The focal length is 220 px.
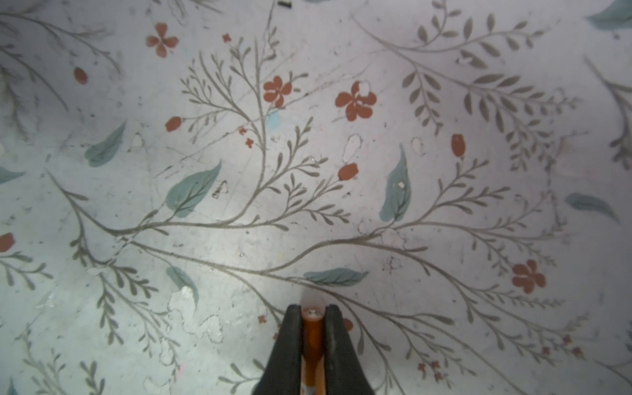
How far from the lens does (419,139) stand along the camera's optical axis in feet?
0.321

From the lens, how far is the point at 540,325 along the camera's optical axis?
0.321 feet

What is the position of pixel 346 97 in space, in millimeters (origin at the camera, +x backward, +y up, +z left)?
(-99, 40, -14)

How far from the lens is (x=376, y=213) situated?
0.100 metres

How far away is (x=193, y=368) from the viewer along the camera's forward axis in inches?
4.13

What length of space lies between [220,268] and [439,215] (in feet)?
0.337

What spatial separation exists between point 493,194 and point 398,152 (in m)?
0.045

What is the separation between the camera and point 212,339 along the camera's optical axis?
4.10 inches

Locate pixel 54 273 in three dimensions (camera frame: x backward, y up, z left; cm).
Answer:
(-10.6, -3.7, 12.5)

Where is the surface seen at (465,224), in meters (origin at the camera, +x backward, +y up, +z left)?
(-0.098, -0.014, -0.068)

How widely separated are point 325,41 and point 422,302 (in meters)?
0.118

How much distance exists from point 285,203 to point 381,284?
5.5 cm

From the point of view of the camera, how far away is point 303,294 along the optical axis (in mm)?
102

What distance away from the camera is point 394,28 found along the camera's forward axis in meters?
0.097

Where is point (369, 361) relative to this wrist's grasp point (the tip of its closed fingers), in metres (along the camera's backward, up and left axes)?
(-0.007, -0.022, -0.027)

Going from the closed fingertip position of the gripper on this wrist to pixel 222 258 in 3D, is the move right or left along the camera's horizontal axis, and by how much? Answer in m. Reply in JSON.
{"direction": "left", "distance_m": 0.041}

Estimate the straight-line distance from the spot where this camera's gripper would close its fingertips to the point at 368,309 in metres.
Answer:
0.027

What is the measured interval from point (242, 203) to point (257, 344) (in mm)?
62

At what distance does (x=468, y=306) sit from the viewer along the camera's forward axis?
0.099m

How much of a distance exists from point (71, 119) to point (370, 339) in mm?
170

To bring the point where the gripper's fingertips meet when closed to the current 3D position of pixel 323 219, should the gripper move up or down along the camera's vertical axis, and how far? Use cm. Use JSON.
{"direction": "up", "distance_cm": 3.9}

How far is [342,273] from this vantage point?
3.97 inches
